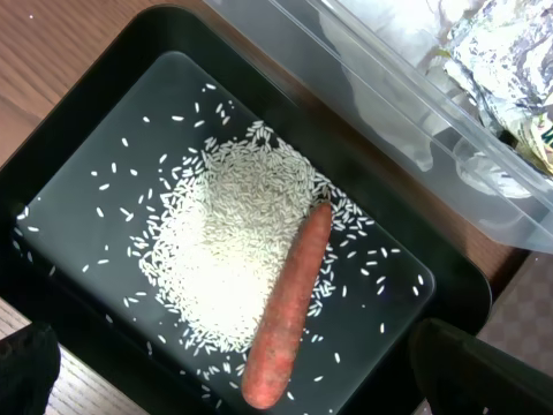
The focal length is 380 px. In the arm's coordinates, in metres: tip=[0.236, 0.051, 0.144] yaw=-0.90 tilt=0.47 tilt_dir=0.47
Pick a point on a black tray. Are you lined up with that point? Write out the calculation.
Black tray: at (166, 40)
Going straight down, the gripper lands at: (206, 261)
Offset right in the picture ≈ -0.027 m
Offset up in the picture ≈ 0.139 m
Picture right, in the arm's axes = (cos(yaw), sin(yaw)) = (cos(-0.90), sin(-0.90)) = (0.622, -0.783)
Picture up, in the arm's axes = (-sin(yaw), cos(yaw)) = (0.783, 0.622)
Move = offset right · picture right + offset up · picture up = -0.027 · (0.622, -0.783) + 0.139 · (0.783, 0.622) = (0.092, 0.108) m
Goal = tip + move = (0.236, 0.051) + (0.092, 0.108) = (0.328, 0.159) m
Distance to move = √(0.092² + 0.108²) = 0.142 m
Lined up (within 0.02 m)? 0.142 ≥ 0.02, so no
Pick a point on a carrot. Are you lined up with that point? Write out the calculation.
Carrot: at (269, 368)
Going straight down, the gripper lands at: (206, 261)
Offset right in the picture ≈ 0.037 m
Offset up in the picture ≈ -0.061 m
Picture right, in the arm's axes = (cos(yaw), sin(yaw)) = (cos(-0.90), sin(-0.90)) = (0.622, -0.783)
Picture up, in the arm's axes = (-sin(yaw), cos(yaw)) = (0.783, 0.622)
Move = offset right · picture right + offset up · picture up = 0.037 · (0.622, -0.783) + (-0.061) · (0.783, 0.622) = (-0.025, -0.067) m
Goal = tip + move = (0.236, 0.051) + (-0.025, -0.067) = (0.211, -0.016) m
Distance to move = √((-0.025)² + (-0.067)²) = 0.072 m
Lined up (within 0.02 m)? 0.072 ≥ 0.02, so no
